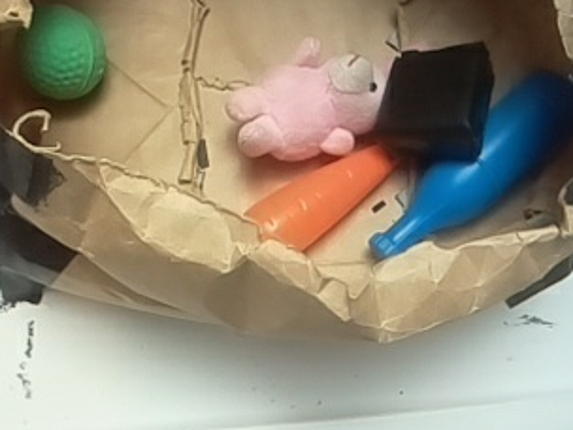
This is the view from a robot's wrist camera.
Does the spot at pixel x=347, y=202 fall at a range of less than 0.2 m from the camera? no
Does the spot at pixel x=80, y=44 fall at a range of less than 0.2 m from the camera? no
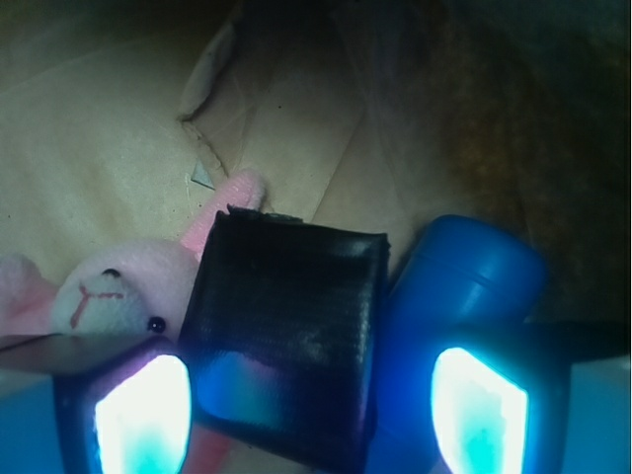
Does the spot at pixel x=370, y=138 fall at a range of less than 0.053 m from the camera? no
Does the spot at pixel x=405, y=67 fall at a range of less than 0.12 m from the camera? yes
